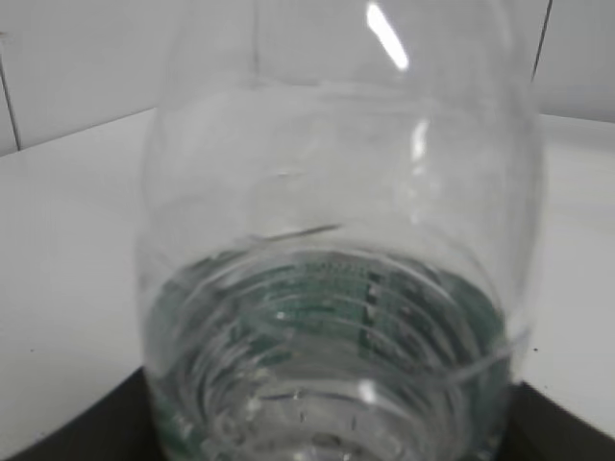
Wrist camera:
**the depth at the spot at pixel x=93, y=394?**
roughly 0.181 m

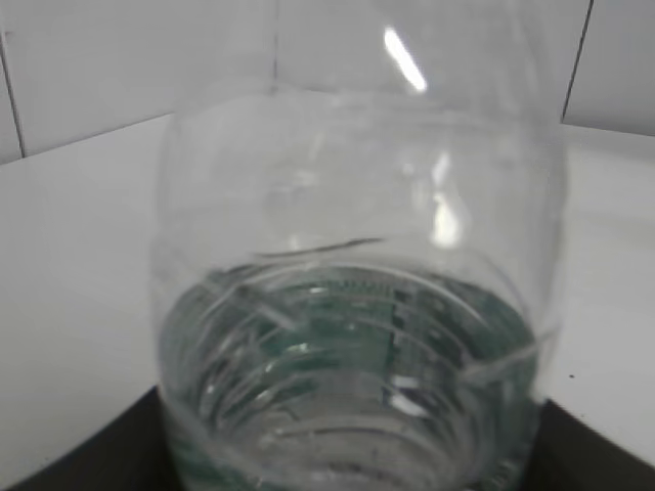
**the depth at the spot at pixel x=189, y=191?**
roughly 0.364 m

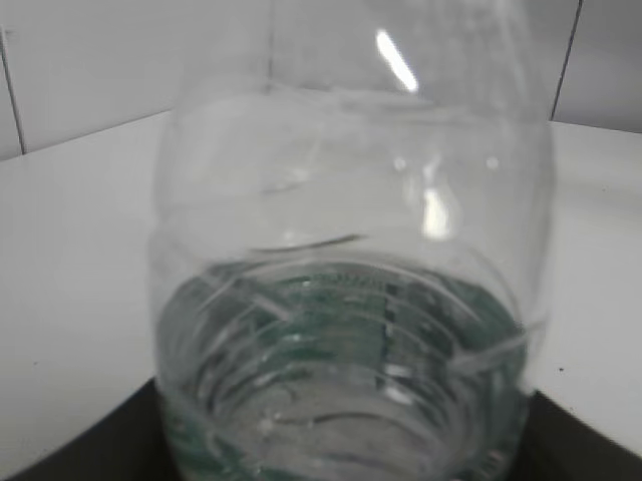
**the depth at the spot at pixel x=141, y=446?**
roughly 0.074 m

